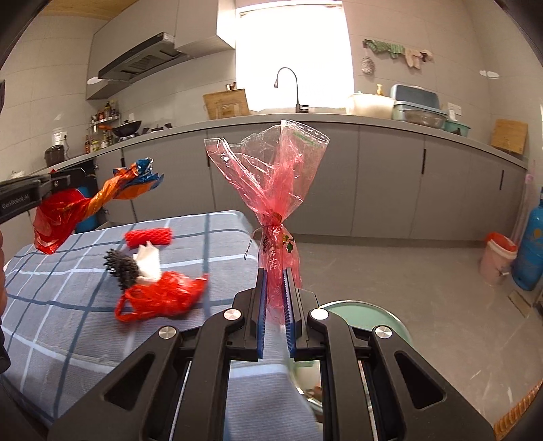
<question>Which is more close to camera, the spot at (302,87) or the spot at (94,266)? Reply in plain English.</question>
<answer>Looking at the spot at (302,87) and the spot at (94,266), what sits nearer the lens is the spot at (94,266).</answer>
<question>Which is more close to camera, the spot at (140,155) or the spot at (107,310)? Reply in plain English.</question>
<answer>Looking at the spot at (140,155) and the spot at (107,310), what sits nearer the lens is the spot at (107,310).</answer>
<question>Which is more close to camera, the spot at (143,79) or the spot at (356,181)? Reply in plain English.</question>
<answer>Looking at the spot at (143,79) and the spot at (356,181), what sits nearer the lens is the spot at (356,181).</answer>
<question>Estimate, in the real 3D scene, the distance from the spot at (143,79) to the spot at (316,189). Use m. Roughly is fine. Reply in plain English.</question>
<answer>A string stretched from the spot at (143,79) to the spot at (316,189) would measure 2.12 m.</answer>
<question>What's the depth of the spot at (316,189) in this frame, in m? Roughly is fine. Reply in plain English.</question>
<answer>The distance between the lens and the spot at (316,189) is 1.13 m.</answer>
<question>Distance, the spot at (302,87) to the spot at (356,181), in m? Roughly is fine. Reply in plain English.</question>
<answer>The estimated distance from the spot at (356,181) to the spot at (302,87) is 0.90 m.</answer>
